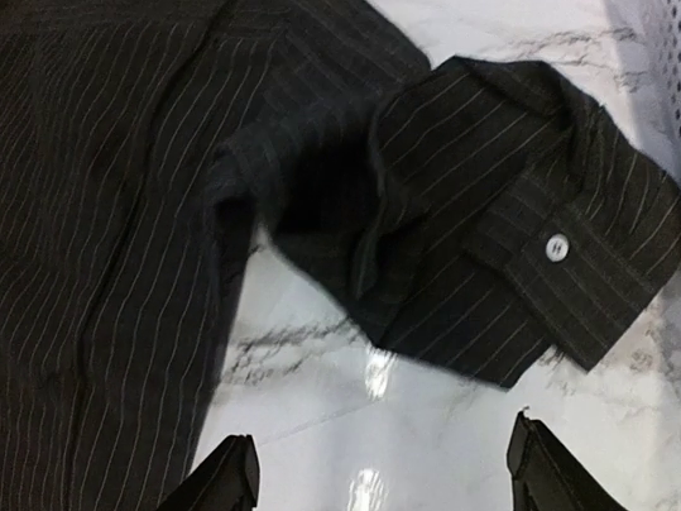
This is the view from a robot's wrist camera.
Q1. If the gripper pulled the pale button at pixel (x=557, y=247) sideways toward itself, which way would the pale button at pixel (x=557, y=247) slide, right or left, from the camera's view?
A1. left

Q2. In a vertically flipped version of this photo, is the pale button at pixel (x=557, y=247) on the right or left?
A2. right

